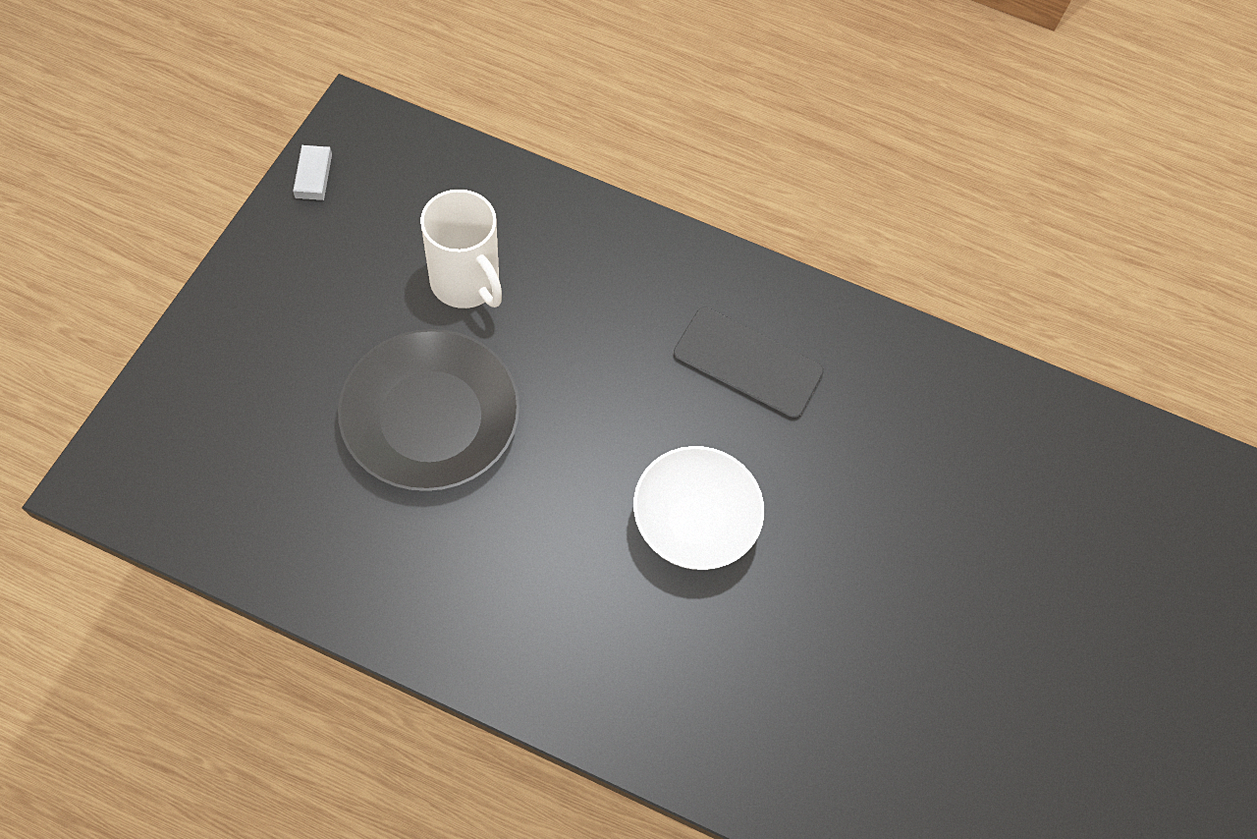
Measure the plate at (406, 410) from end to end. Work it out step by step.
True size ≈ 18.8 cm
Edge pixels: (338, 410), (519, 410)
Apparent size = 519 − 338 = 181 px
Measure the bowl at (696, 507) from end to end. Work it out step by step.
True size ≈ 13.3 cm
Edge pixels: (633, 507), (763, 507)
Apparent size = 763 − 633 = 130 px
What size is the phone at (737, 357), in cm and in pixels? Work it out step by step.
True size ≈ 15.7 cm
Edge pixels: (685, 331), (811, 394)
Apparent size = √((811 − 685)² + (394 − 331)²) = 141 px
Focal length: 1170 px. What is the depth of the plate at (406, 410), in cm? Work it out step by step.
Depth = focal length × true size ÷ apparent size = 1170 × 18.8 ÷ 181 = 121.5 cm
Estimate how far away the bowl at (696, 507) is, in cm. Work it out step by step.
Depth = focal length × true size ÷ apparent size = 1170 × 13.3 ÷ 130 = 119.7 cm
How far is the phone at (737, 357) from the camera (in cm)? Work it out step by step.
Depth = focal length × true size ÷ apparent size = 1170 × 15.7 ÷ 141 = 130.3 cm
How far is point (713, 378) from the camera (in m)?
1.295
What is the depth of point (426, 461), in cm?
122.7
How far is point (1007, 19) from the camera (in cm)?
253.9
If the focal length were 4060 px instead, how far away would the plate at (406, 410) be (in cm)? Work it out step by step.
Depth = focal length × true size ÷ apparent size = 4060 × 18.8 ÷ 181 = 421.7 cm
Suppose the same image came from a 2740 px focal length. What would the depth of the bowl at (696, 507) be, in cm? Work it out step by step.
Depth = focal length × true size ÷ apparent size = 2740 × 13.3 ÷ 130 = 280.3 cm
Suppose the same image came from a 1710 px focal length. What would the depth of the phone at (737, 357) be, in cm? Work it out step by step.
Depth = focal length × true size ÷ apparent size = 1710 × 15.7 ÷ 141 = 190.4 cm
